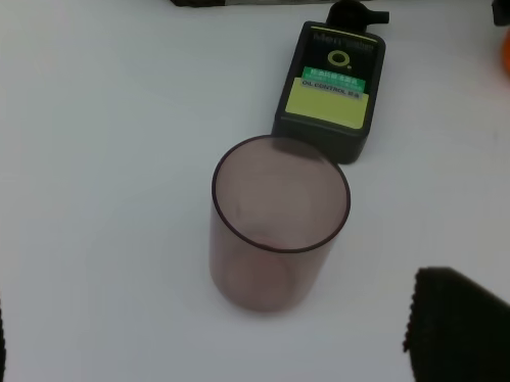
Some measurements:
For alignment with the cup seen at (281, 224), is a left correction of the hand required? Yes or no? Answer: no
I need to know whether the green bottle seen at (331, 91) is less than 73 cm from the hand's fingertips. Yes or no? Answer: yes
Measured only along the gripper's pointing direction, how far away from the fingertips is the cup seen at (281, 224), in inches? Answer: That'd be 9.0 in.
